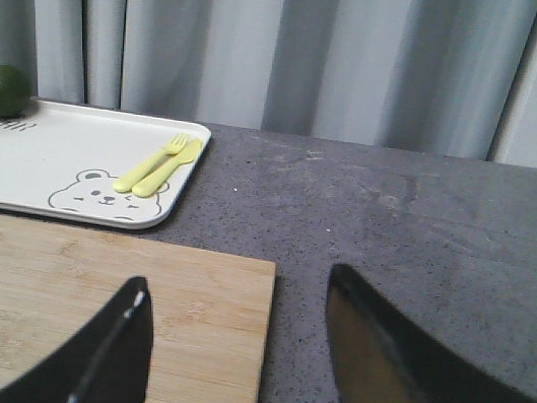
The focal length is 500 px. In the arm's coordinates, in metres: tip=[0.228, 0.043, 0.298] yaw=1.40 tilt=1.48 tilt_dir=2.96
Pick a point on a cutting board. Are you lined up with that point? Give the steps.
Cutting board: at (11, 284)
Spot straight below the gripper: below the image
Gap right in the image ≈ -0.161 m
Gap up in the image ≈ 0.208 m
Image right, in the arm's axes = (cos(yaw), sin(yaw)) = (cos(1.40), sin(1.40)) = (0.170, 0.985)
Image up, in the arm's axes = (-sin(yaw), cos(yaw)) = (-0.985, 0.170)
Move = gap right × image right + gap up × image up = -0.161 × (0.170, 0.985) + 0.208 × (-0.985, 0.170) = (-0.232, -0.123) m
Target = tip + move = (0.228, 0.043) + (-0.232, -0.123) = (-0.004, -0.080) m
Distance to move = √((-0.232)² + (-0.123)²) = 0.263 m
Lined up (within 0.02 m)? 0.263 ≥ 0.02, so no
